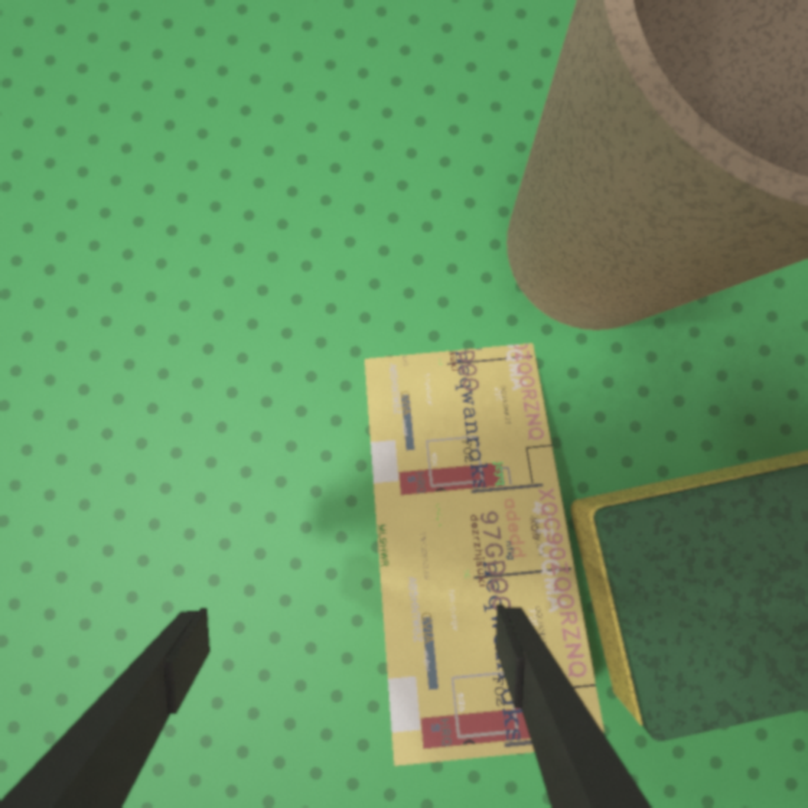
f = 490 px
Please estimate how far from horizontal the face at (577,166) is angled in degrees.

86

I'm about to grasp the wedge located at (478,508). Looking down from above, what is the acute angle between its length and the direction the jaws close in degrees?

85

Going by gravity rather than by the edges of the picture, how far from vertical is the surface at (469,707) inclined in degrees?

77

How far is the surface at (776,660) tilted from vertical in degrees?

90

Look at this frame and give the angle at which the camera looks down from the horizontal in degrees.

85

